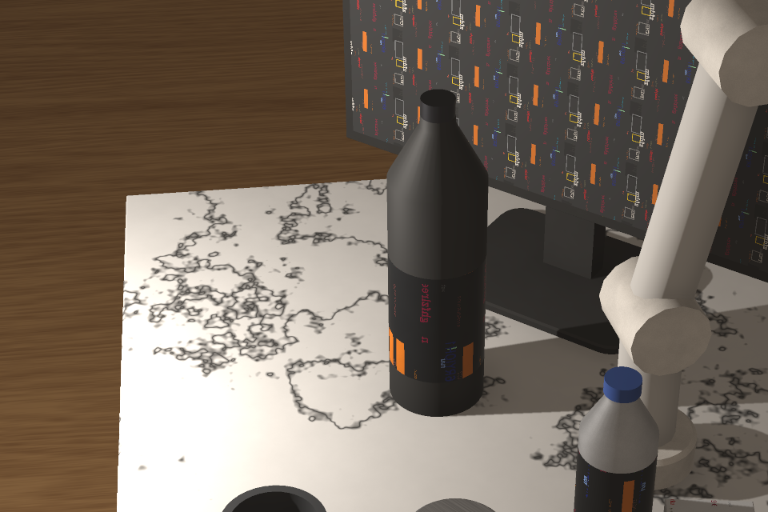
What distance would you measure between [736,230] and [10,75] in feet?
6.766

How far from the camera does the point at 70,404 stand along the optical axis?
2.627 metres

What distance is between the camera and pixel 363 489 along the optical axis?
5.188 feet

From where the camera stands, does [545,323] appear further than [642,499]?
Yes

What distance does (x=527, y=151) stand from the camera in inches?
69.59

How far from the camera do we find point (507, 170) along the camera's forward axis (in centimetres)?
179.5

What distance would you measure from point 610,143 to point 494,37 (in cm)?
15.0

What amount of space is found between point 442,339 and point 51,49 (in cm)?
208.0

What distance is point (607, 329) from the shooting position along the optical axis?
1748 mm

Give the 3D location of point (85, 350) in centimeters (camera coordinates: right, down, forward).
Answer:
(-45.0, 14.3, 273.0)

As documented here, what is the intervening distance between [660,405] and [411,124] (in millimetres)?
446

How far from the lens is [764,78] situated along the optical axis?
1.361 metres

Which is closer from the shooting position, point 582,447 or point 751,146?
point 582,447

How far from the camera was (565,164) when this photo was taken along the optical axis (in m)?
1.748

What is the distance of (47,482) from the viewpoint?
2489mm

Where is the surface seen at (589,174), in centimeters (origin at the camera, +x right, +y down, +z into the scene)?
(19.7, -7.8, 173.8)

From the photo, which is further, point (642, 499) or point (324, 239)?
point (324, 239)
